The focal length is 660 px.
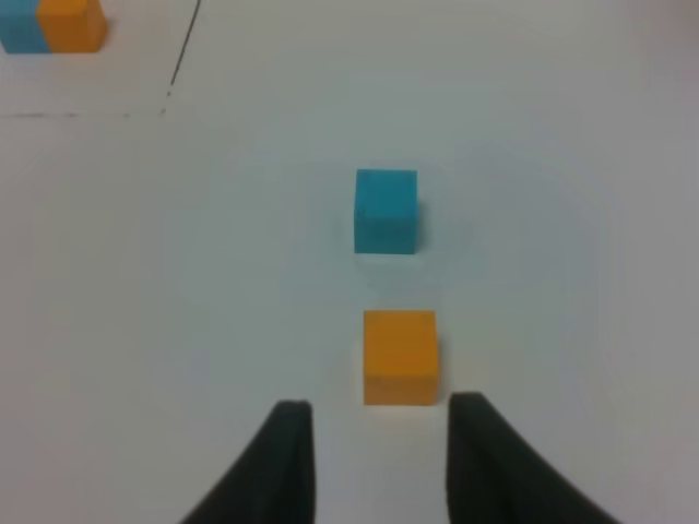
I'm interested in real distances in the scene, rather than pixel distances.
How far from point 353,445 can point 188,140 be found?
270 millimetres

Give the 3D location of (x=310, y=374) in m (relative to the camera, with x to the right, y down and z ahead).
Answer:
(-0.024, 0.065, 0.387)

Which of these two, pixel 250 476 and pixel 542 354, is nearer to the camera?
pixel 250 476

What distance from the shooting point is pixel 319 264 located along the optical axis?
43.6cm

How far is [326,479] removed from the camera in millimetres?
350

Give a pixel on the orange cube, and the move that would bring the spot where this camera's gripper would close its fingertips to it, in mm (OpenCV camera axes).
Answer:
(400, 356), offset (23, 19, 230)

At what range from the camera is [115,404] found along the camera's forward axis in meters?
0.372

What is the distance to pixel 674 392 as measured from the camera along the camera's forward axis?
0.384 meters

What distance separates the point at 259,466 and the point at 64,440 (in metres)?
0.309

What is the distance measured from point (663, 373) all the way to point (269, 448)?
354 mm

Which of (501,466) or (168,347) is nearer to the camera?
(501,466)

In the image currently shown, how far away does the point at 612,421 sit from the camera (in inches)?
14.66

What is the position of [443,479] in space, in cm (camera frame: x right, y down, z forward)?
(4.8, 11.4, 35.1)

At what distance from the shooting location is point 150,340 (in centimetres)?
39.8

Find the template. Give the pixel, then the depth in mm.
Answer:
[49,24], 547 mm

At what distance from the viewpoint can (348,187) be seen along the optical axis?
48.0 centimetres

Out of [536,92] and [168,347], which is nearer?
[168,347]

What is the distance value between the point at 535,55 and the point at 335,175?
22.7cm

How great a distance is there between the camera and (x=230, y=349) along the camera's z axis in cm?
39.6

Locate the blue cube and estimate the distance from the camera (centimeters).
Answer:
(386, 211), 40.9 centimeters
